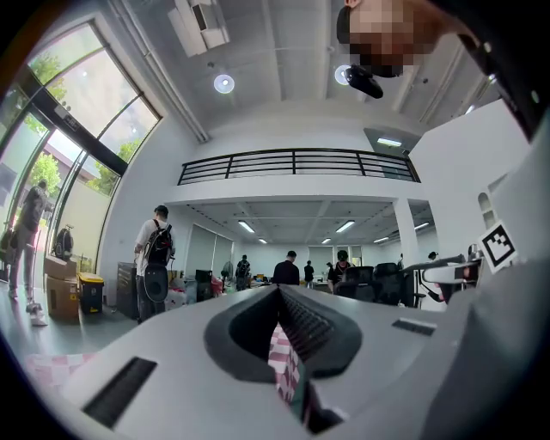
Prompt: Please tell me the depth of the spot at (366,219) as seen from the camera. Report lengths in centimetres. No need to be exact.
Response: Approx. 360 centimetres

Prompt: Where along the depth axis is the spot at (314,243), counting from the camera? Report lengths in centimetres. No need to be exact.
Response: Approx. 689 centimetres

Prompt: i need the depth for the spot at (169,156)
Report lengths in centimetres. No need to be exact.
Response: Approx. 268 centimetres

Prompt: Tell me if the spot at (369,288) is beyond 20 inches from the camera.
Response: Yes

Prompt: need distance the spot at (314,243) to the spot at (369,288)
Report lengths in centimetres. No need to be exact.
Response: Approx. 611 centimetres

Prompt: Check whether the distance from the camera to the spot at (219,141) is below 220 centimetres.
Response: No

